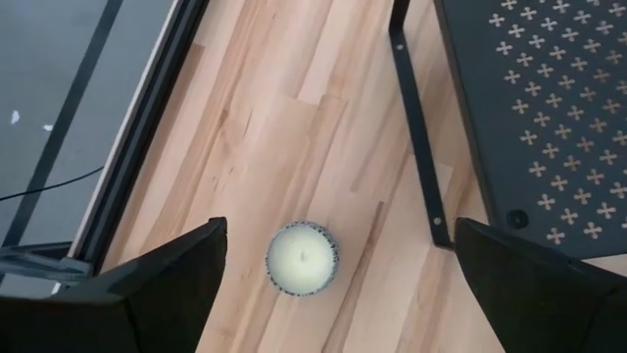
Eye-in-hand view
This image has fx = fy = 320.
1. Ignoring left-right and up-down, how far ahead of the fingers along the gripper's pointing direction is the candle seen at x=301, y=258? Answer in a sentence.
Only counting the approach direction, the candle seen at x=301, y=258 is forward of the fingertip plane by 0.129m.
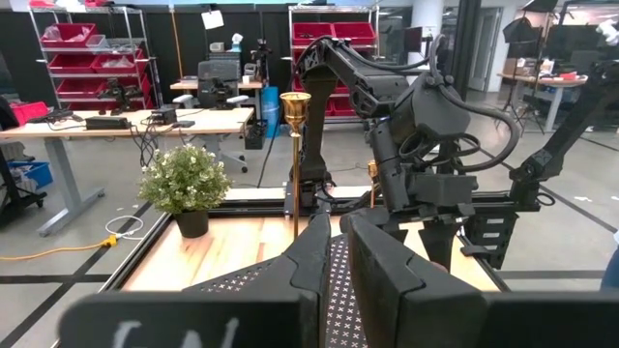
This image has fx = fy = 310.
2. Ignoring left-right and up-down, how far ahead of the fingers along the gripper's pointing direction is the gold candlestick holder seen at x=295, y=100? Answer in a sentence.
Only counting the approach direction, the gold candlestick holder seen at x=295, y=100 is forward of the fingertip plane by 0.242m.
